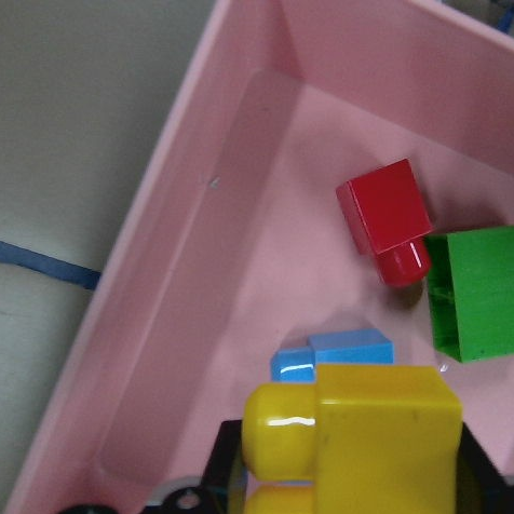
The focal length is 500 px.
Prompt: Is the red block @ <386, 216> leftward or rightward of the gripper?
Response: Going by the photo, right.

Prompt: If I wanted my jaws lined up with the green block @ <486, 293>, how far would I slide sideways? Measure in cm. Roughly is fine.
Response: Looks like 7 centimetres to the right.

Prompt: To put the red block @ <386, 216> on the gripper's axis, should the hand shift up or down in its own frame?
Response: It's up in the gripper's frame.

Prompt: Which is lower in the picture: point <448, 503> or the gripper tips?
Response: In the picture, point <448, 503> appears lower than the gripper tips.

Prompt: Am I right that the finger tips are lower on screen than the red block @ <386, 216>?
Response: Yes.

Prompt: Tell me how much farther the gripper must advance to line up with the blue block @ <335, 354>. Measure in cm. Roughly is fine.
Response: 8 centimetres more.

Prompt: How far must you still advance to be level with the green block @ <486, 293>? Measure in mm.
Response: 85 millimetres.

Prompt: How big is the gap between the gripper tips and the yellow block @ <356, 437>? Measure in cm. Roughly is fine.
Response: 4 centimetres in a straight line.

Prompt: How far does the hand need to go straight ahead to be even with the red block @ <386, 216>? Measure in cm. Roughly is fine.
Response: About 8 centimetres, forward only.

